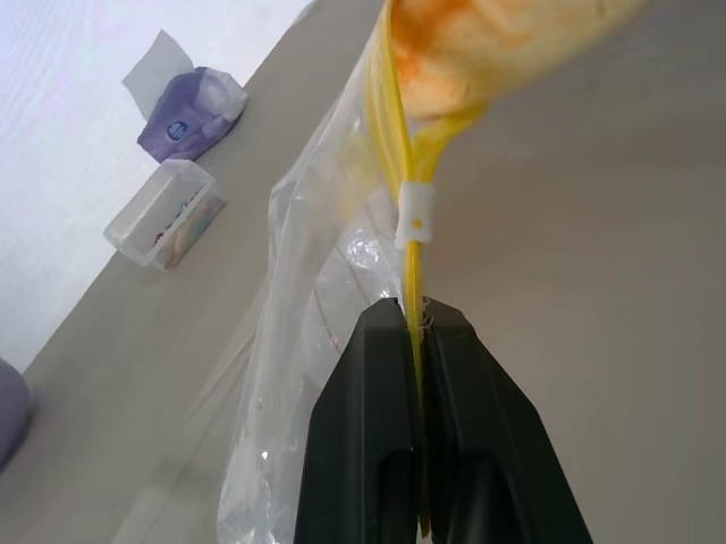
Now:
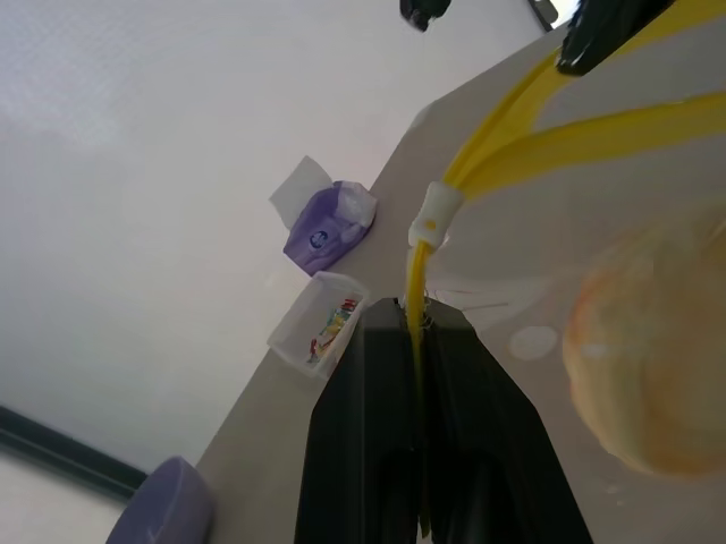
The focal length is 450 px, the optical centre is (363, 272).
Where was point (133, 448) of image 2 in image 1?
out of view
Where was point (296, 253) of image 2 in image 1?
[152, 144]
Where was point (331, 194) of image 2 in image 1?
[192, 80]
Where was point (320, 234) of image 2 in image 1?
[179, 124]
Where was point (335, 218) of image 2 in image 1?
[195, 108]
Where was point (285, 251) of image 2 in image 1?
[139, 141]
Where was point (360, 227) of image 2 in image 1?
[223, 120]
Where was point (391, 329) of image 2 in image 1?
on the gripper
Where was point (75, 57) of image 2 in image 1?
out of view
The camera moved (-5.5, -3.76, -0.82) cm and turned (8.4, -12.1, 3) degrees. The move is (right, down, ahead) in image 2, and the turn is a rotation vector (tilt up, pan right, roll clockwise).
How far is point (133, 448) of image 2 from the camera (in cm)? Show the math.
In image 1: out of view, so can't triangulate
Estimated depth ≈ 75.4 cm
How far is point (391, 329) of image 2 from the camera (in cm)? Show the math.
In image 1: it moves with the camera, so can't triangulate
Estimated depth ≈ 7.4 cm
